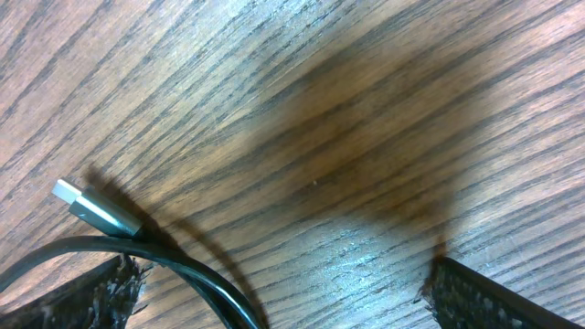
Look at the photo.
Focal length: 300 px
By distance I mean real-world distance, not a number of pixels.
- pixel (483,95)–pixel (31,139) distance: 14.1 centimeters
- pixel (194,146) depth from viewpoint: 9.3 centimeters
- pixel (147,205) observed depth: 10.2 centimeters
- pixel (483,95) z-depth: 7.8 centimeters
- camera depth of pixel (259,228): 9.9 centimeters
